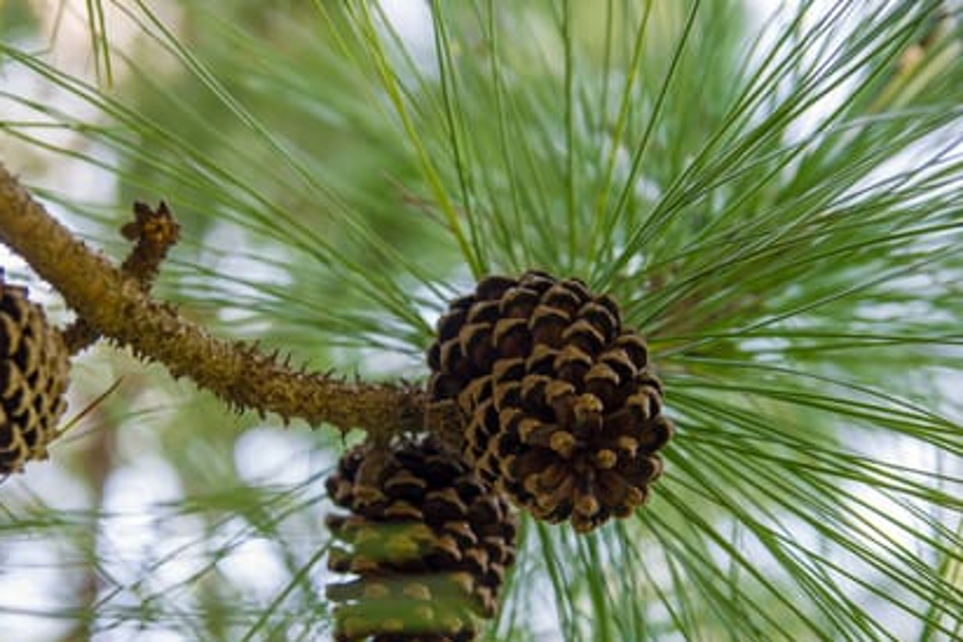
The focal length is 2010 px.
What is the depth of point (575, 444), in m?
0.516
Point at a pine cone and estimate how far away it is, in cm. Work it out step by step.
Position in the image: (551, 397)
Edge pixels: (476, 289), (633, 509)
Size in the image = √((633 − 476)² + (509 − 289)²) = 270 px
Real size ≈ 7.0 cm
Depth = focal length × real size ÷ size in the image = 2010 × 7.0 ÷ 270 = 52.1 cm
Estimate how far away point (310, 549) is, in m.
0.649
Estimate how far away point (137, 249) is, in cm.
51.8
